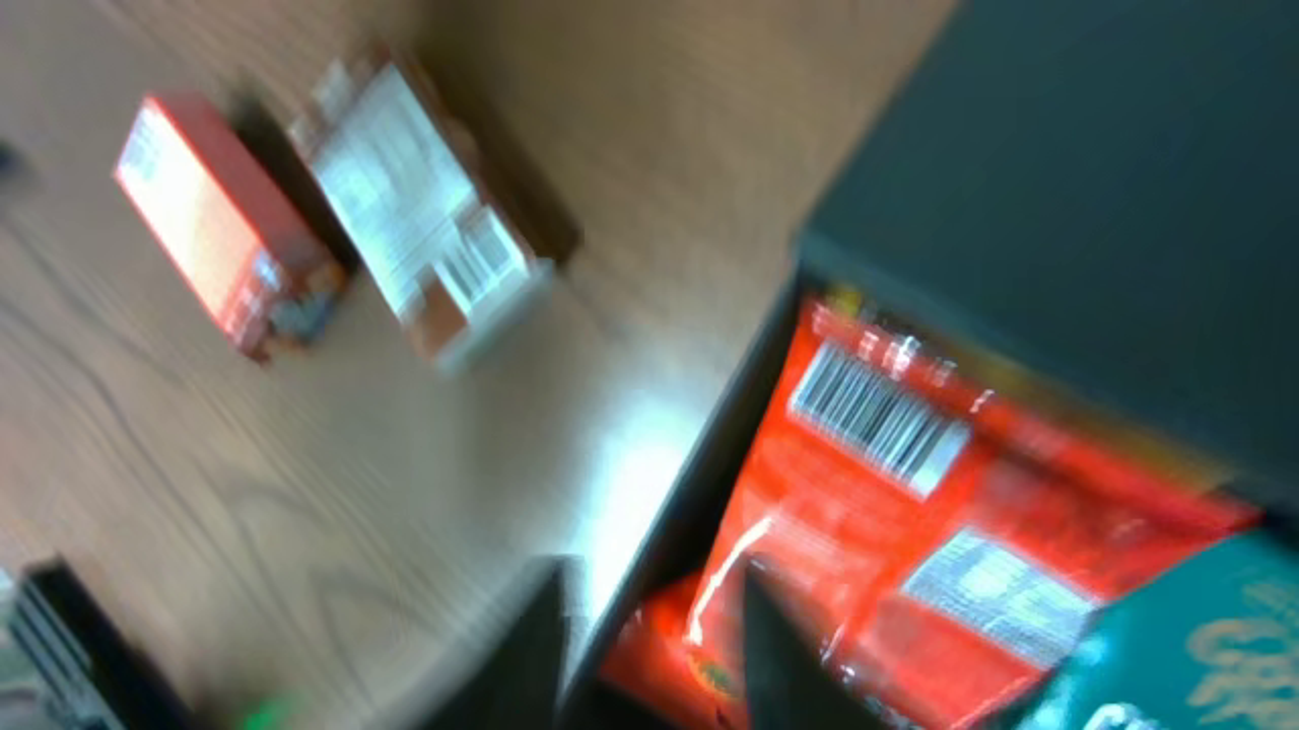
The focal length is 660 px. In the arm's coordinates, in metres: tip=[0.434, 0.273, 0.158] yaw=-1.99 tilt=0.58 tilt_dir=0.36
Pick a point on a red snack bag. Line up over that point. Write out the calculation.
Red snack bag: at (948, 528)
Spot straight below the gripper: (791, 477)
Offset right in the image ≈ 0.041 m
Offset up in the image ≈ -0.010 m
Image right, in the arm's axes = (cos(yaw), sin(yaw)) = (cos(-1.99), sin(-1.99)) = (-0.407, -0.913)
Image up, in the arm's axes = (-sin(yaw), cos(yaw)) = (0.913, -0.407)
Move = offset right × image right + offset up × image up = 0.041 × (-0.407, -0.913) + (-0.010) × (0.913, -0.407) = (-0.026, -0.033) m
Target = tip + move = (0.434, 0.273) + (-0.026, -0.033) = (0.408, 0.240) m
Length of the move = √((-0.026)² + (-0.033)²) = 0.042 m
Lined up to begin with (within 0.02 m)? 0.042 ≥ 0.02, so no
